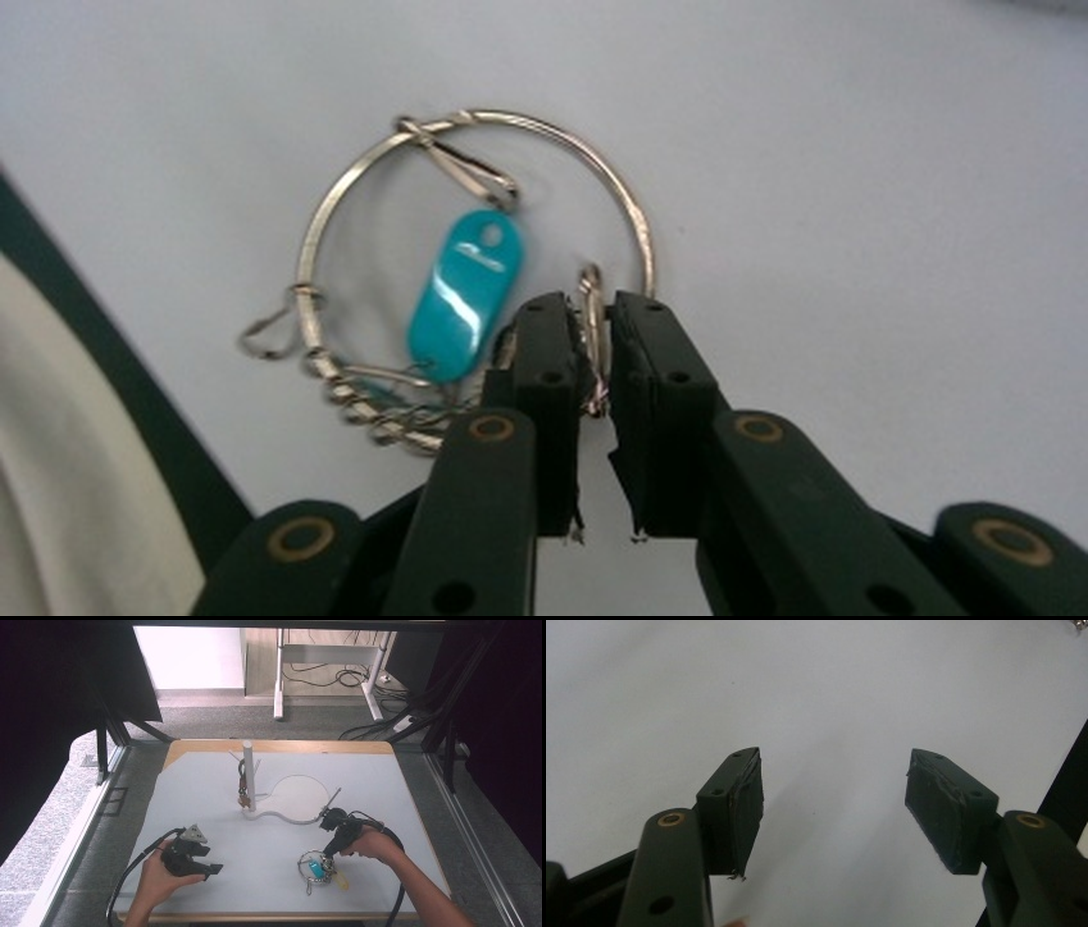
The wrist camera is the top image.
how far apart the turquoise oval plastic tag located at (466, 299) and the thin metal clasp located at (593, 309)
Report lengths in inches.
1.3
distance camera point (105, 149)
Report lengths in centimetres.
16.7
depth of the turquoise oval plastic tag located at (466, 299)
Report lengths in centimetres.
14.8
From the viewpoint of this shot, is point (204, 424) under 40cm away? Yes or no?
Yes.
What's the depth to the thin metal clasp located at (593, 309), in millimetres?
145
